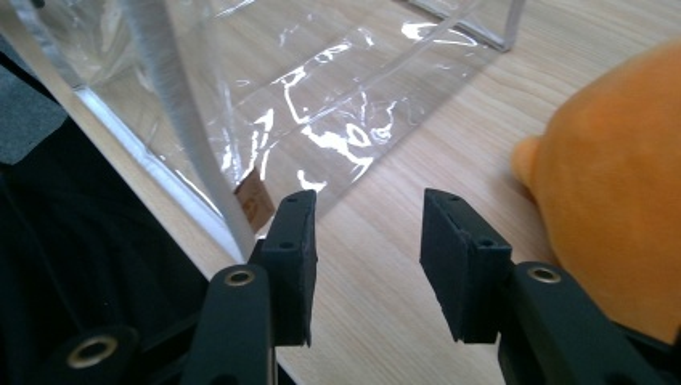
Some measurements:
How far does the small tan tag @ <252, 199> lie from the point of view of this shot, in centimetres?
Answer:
15.5 cm
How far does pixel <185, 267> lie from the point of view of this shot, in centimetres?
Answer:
20.2 cm
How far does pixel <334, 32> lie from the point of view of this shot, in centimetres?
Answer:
27.7 cm
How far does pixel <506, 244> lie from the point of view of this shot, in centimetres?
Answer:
7.2 cm
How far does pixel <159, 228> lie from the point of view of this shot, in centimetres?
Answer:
21.6 cm
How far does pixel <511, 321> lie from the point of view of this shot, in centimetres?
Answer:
6.9 cm
